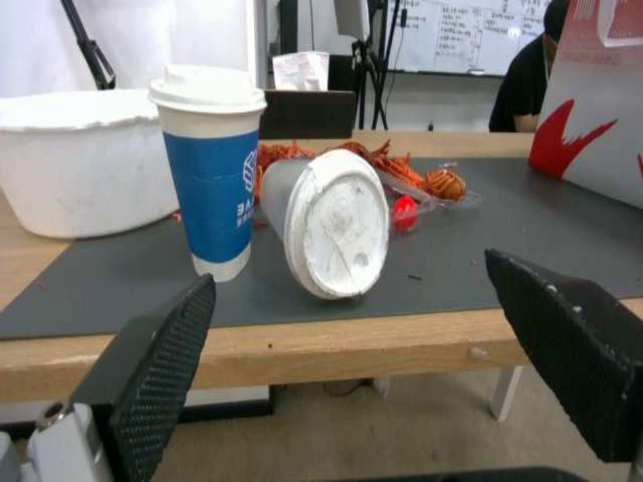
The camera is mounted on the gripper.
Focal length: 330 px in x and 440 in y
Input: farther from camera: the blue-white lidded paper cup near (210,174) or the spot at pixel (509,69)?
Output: The spot at pixel (509,69).
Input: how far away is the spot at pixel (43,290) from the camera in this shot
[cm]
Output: 26.2 cm.
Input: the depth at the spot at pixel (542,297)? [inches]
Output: 3.4 in.
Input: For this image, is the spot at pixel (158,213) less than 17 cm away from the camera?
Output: No.
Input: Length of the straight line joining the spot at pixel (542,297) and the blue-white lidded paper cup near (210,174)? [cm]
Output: 21.0 cm.
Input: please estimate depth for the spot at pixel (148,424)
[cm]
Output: 7.7 cm.
